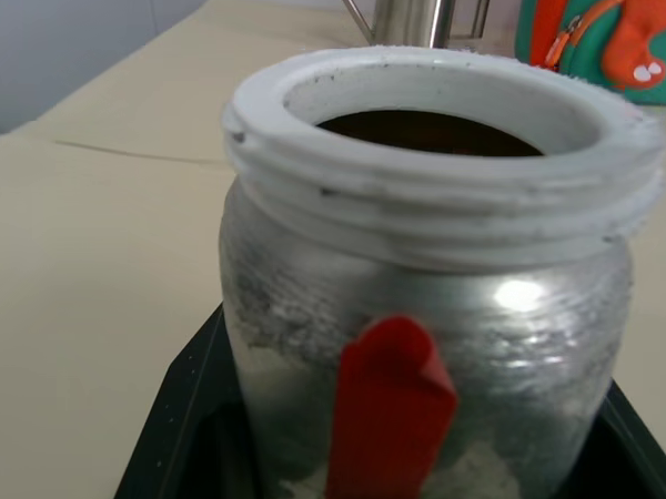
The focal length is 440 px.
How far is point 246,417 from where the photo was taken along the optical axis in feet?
0.21

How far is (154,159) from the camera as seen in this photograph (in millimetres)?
248

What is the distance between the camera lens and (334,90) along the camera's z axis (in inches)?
2.53

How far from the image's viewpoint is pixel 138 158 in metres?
0.25

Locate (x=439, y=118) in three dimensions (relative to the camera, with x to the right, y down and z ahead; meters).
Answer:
(0.016, -0.020, 0.066)

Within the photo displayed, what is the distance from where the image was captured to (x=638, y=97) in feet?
1.15

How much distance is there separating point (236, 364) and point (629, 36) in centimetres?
40.9

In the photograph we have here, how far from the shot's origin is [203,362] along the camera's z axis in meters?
0.07

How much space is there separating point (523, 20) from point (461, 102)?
0.40 meters

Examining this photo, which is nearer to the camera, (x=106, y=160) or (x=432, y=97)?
(x=432, y=97)

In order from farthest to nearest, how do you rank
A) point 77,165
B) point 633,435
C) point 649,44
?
1. point 649,44
2. point 77,165
3. point 633,435

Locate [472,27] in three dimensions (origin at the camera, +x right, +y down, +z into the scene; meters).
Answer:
(0.127, -0.204, 0.394)

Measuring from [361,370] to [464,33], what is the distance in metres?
0.42

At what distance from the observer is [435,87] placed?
0.209 ft

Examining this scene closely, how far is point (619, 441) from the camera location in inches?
2.35

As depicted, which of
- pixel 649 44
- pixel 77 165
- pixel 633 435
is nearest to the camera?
pixel 633 435

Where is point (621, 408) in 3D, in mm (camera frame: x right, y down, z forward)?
(43, 24, 64)

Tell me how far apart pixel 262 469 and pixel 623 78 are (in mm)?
413

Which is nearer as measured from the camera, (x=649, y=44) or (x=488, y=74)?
(x=488, y=74)

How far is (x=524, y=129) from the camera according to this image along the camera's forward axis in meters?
0.06

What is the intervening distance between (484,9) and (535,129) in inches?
15.31

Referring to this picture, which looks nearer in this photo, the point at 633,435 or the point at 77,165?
the point at 633,435

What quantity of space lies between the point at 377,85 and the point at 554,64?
1.267 ft
